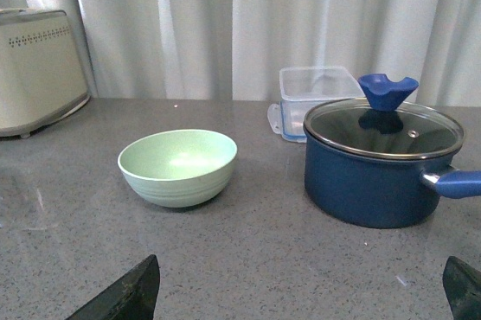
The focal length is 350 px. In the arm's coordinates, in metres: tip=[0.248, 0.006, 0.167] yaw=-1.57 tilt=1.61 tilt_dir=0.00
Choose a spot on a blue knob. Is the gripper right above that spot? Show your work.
Blue knob: pixel (388, 90)
Spot straight below the gripper: below the image
Offset right in the image ≈ 0.110 m
Offset up in the image ≈ 0.266 m
Image right, in the arm's axes = (cos(yaw), sin(yaw)) = (cos(-1.57), sin(-1.57)) = (0.001, -1.000)
Image up, in the arm's axes = (-sin(yaw), cos(yaw)) = (1.000, 0.001)
Move = offset right × image right + offset up × image up = 0.110 × (0.001, -1.000) + 0.266 × (1.000, 0.001) = (0.266, -0.110) m
New position = tip + move = (0.248, 0.006) + (0.266, -0.110) = (0.514, -0.104) m
Length of the move = √(0.266² + (-0.110)²) = 0.288 m
Lined up (within 0.02 m)? 0.288 ≥ 0.02, so no
